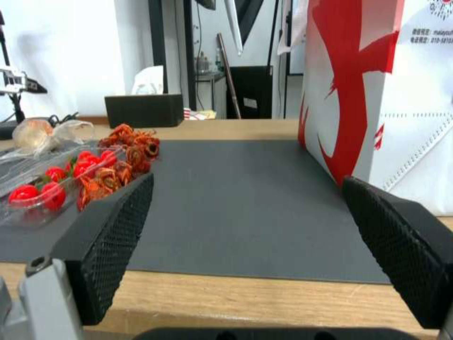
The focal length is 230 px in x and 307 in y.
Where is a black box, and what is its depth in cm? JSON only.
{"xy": [148, 110], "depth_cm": 73.5}
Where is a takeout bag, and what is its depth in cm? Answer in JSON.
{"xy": [376, 119], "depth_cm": 26.3}
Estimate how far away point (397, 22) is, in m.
0.239
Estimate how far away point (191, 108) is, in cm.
149.0
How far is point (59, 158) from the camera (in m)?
0.421
